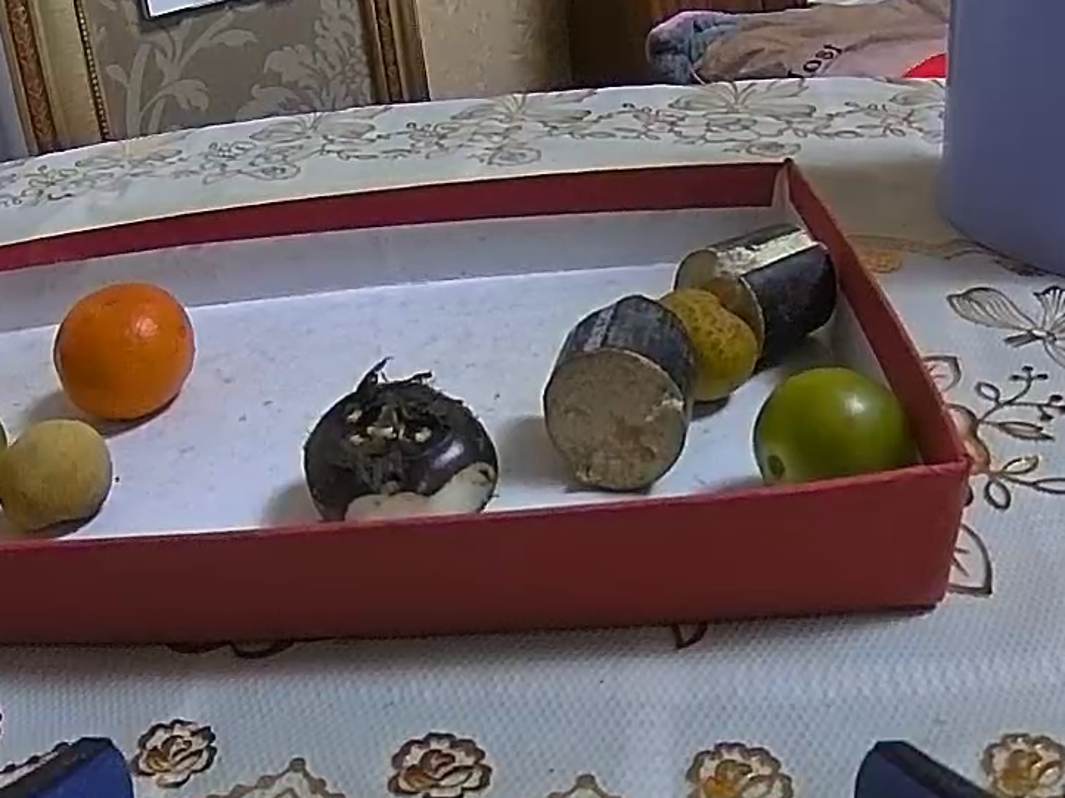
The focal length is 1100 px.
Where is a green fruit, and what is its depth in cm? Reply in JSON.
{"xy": [831, 421], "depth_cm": 21.6}
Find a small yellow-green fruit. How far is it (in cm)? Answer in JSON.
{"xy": [61, 468], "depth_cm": 25.6}
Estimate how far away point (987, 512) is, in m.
0.233
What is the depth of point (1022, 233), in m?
0.345
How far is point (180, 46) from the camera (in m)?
0.927
